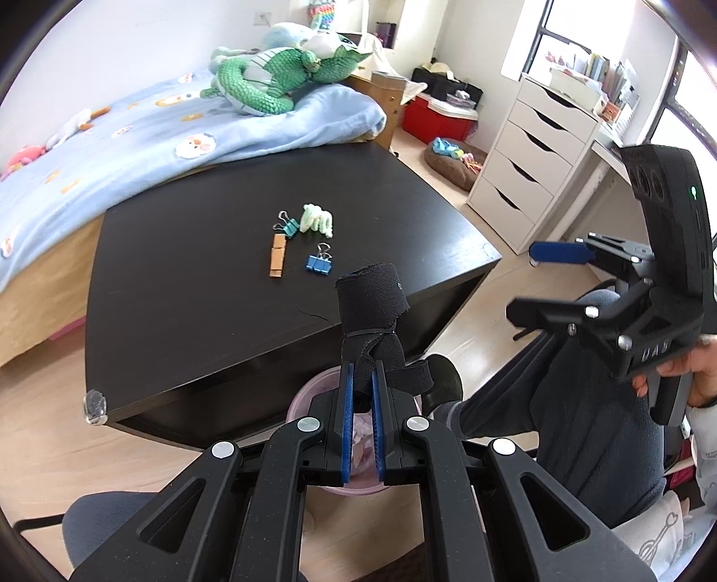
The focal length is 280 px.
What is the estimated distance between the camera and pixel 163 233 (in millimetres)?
311

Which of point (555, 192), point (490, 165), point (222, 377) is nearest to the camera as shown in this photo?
point (222, 377)

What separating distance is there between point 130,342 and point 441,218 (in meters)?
0.46

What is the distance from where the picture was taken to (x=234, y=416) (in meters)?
0.41

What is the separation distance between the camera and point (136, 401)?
0.627 ft

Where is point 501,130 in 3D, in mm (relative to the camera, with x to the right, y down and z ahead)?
(552, -686, 832)

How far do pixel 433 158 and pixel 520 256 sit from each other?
686 millimetres

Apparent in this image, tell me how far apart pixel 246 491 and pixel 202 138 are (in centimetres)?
57.8

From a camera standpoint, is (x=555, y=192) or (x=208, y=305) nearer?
(x=208, y=305)

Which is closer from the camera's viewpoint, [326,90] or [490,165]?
[326,90]

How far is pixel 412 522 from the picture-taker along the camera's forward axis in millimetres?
462

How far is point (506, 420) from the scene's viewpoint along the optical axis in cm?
32.0

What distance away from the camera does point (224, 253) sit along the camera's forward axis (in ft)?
1.01

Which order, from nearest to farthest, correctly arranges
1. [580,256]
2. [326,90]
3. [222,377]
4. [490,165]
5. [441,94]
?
[580,256], [222,377], [326,90], [490,165], [441,94]

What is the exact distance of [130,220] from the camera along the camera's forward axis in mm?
317

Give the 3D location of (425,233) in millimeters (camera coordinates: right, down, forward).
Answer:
(91, -101, 384)

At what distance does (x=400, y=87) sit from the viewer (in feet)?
1.55

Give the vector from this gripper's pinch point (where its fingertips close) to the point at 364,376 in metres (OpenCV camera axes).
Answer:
(0.002, -0.001, -0.007)

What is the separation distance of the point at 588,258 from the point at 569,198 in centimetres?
90.6

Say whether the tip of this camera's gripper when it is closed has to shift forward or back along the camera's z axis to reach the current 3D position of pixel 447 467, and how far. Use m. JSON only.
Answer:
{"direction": "back", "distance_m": 0.071}

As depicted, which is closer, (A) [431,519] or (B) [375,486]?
(A) [431,519]

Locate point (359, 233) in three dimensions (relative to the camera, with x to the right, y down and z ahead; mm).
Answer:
(-4, -94, 361)

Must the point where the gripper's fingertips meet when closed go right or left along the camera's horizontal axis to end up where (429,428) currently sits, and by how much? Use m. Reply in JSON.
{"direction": "right", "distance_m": 0.021}

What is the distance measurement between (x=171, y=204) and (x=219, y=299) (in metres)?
0.23

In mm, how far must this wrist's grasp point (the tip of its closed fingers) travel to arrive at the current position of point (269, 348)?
150

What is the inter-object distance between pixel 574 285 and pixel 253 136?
4.511ft

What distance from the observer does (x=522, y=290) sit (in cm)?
92.0
